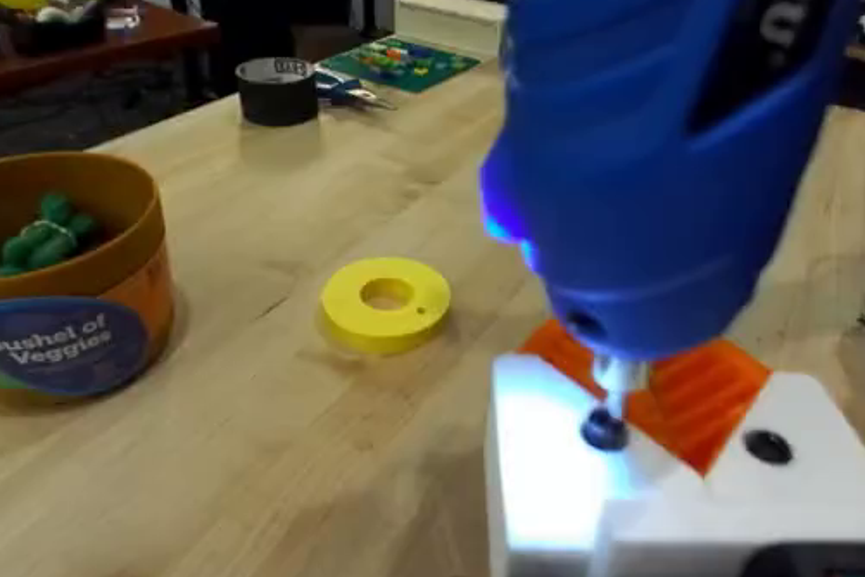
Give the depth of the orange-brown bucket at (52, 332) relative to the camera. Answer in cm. 32
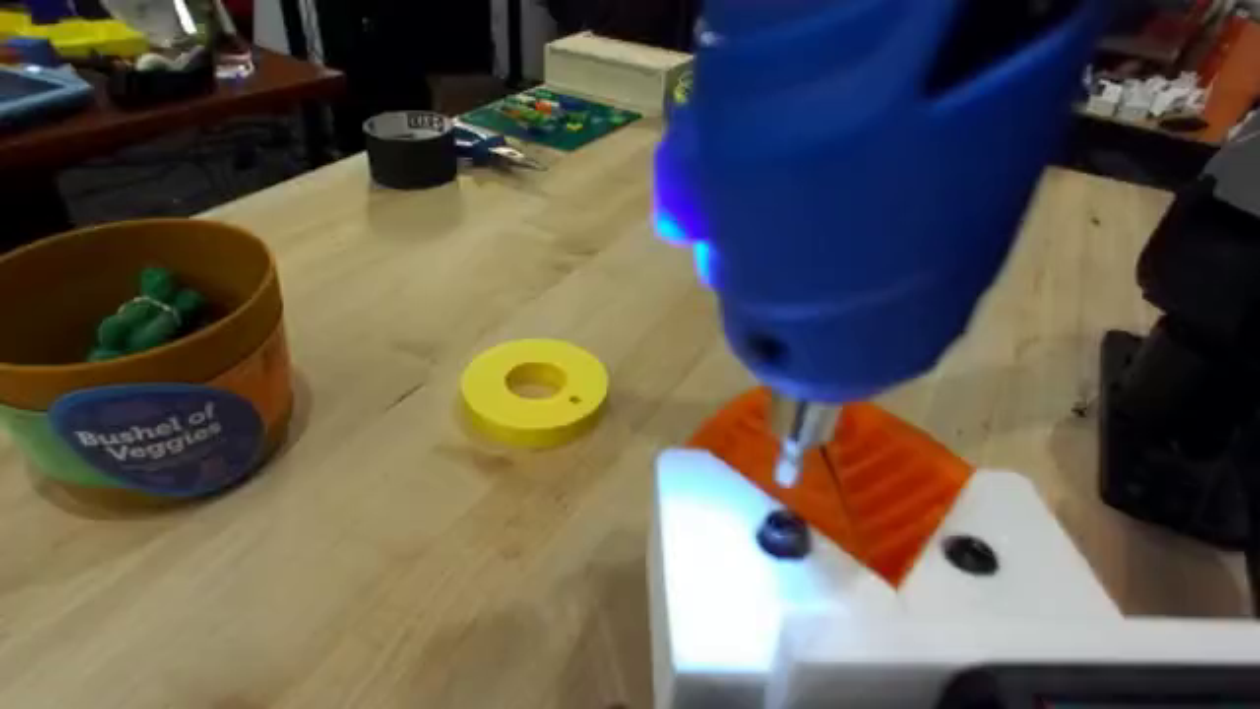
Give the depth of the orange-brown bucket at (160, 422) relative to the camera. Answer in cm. 32
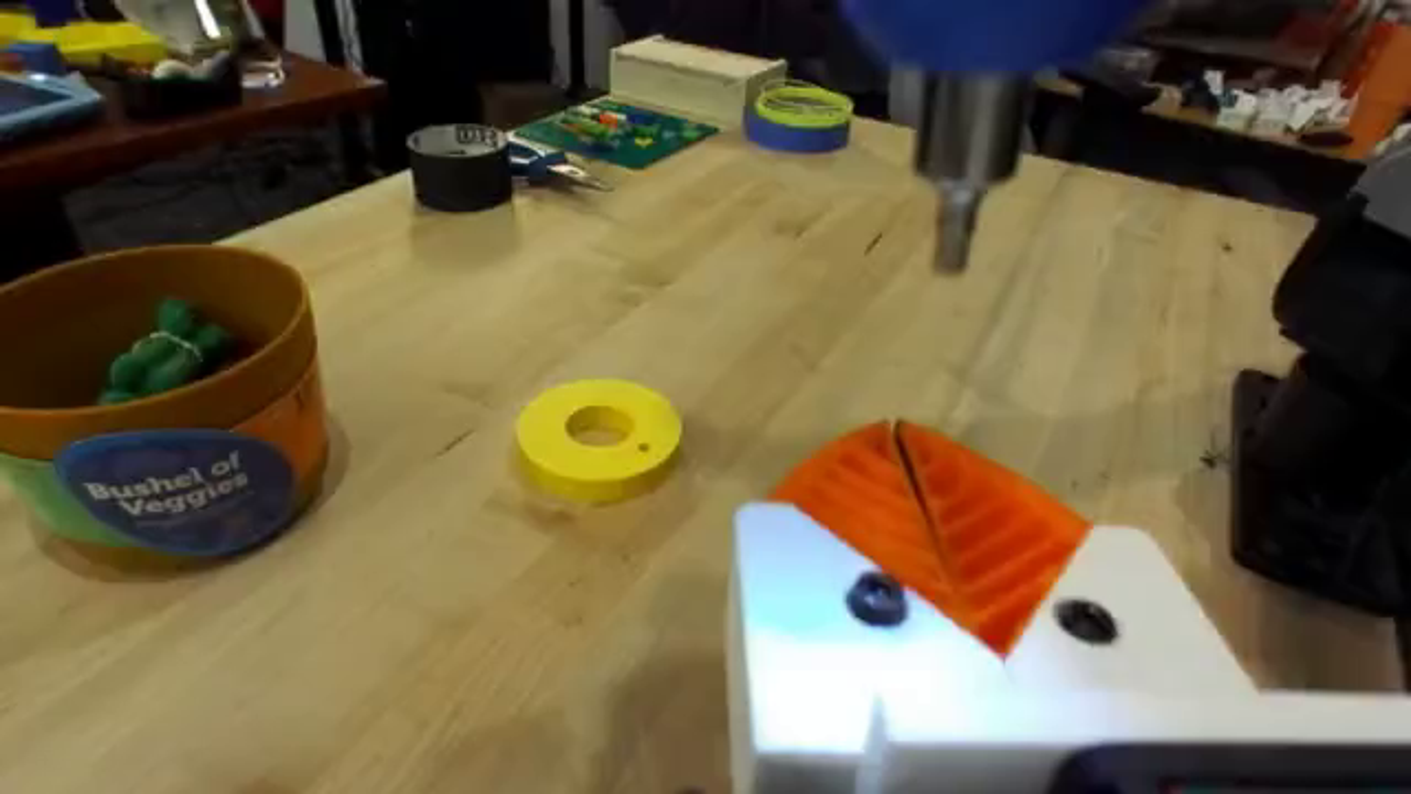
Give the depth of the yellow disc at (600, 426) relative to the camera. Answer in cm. 45
